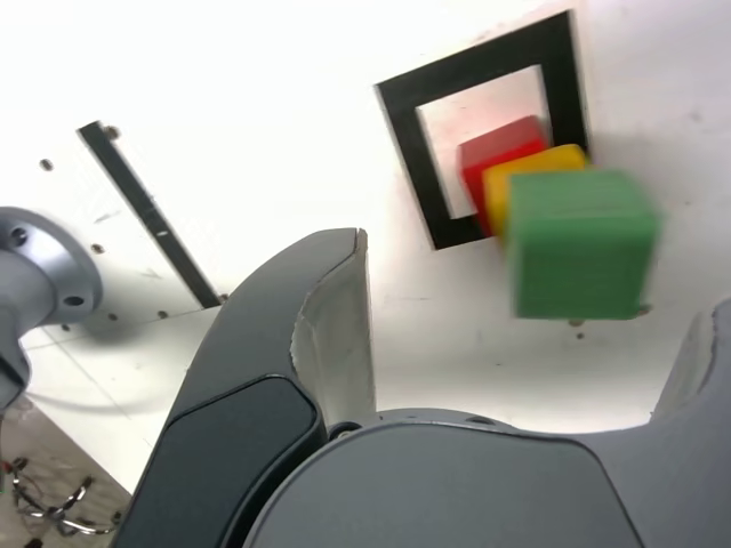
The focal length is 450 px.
Query: Nearer to camera: the point at (684, 202), or the black strip seen at (150, 211)?
Result: point at (684, 202)
Query: Estimate the distance from the camera to the point at (202, 37). (in inches) Number only.
Result: 9.3
Query: Which sits in front relative to the camera, the point at (519, 361) or the point at (79, 25)?
Result: point at (79, 25)
Query: Calculate the distance from the point at (202, 37) to the black strip seen at (150, 211). (in inches) Number only.
Result: 5.0
Query: what's the real distance the point at (618, 35) to the point at (572, 133)
(in inches) Number only.
Result: 1.8
Query: How far is the point at (684, 202) located from the point at (79, 25)? (in inches) Number only.
Result: 13.7
